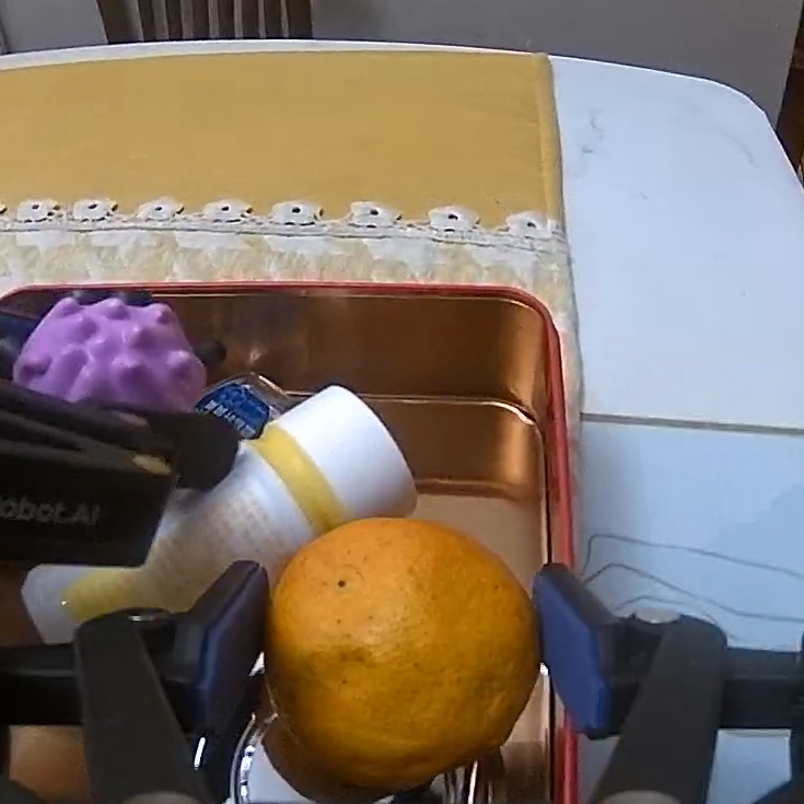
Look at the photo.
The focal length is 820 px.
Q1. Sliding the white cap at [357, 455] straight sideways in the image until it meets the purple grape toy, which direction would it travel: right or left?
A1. Left

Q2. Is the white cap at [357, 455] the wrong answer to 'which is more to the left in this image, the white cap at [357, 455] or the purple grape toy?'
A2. Yes

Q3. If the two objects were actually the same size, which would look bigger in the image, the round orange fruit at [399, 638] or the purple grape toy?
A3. The round orange fruit

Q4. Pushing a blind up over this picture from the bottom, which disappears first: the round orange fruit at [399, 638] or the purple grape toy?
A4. The round orange fruit

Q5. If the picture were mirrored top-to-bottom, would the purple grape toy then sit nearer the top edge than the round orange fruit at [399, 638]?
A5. No

